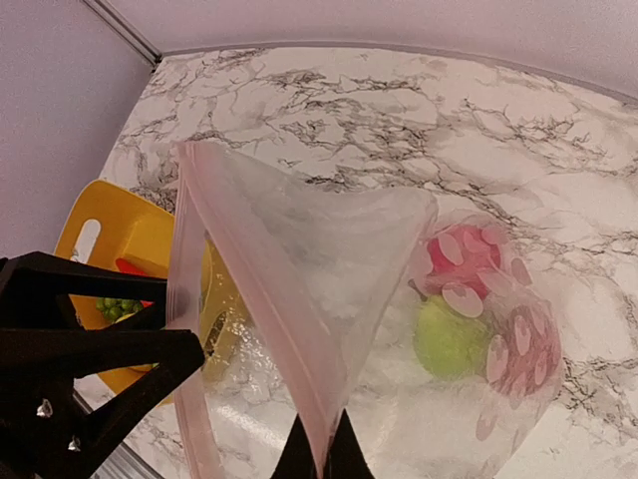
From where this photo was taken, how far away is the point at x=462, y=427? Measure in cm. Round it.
About 28 centimetres
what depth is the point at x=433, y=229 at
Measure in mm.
About 347 millimetres
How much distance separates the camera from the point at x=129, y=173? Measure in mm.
About 578 millimetres
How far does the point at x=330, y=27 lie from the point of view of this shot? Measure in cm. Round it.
About 48 centimetres
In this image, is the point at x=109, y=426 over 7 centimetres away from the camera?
Yes
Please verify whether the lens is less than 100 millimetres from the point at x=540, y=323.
No
